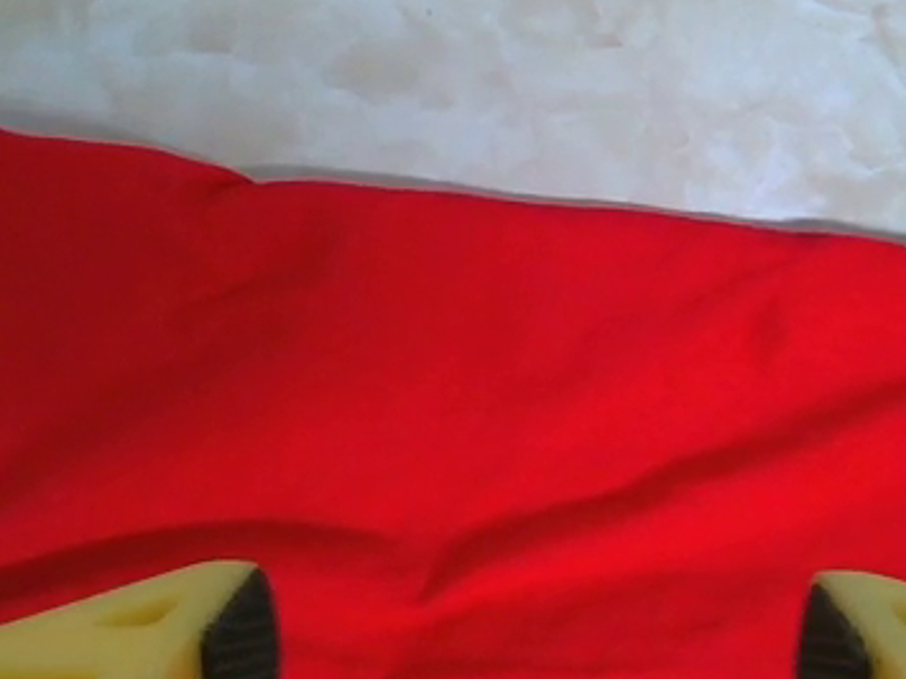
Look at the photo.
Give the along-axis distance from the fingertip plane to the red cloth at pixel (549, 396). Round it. 14 cm from the fingertips.
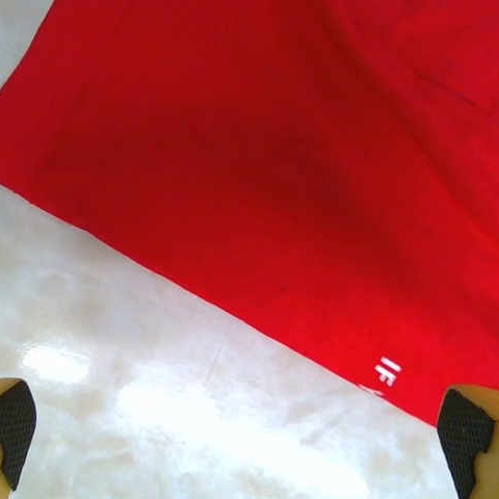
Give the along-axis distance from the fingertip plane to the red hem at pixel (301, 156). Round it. 8 cm from the fingertips.
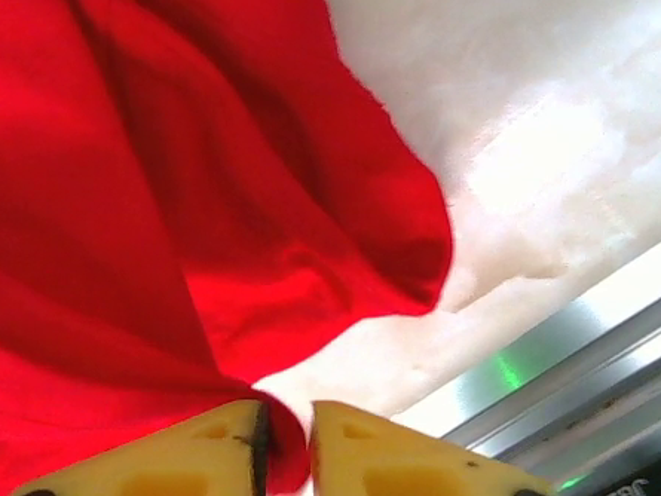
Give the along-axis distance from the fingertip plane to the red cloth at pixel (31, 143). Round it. 5 cm from the fingertips.
